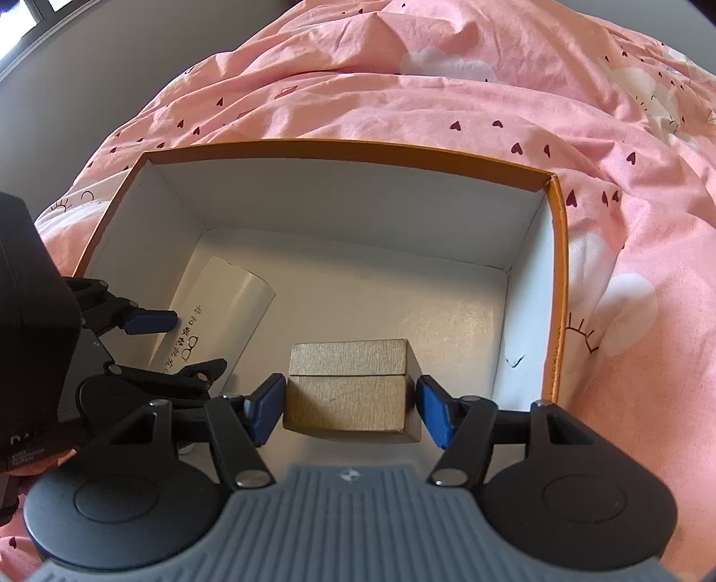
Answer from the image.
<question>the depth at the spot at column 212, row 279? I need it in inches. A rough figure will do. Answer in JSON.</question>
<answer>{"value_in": 11}</answer>
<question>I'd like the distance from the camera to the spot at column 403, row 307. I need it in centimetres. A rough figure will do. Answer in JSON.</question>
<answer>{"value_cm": 26}</answer>
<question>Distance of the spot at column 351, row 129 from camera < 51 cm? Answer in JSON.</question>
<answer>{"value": true}</answer>
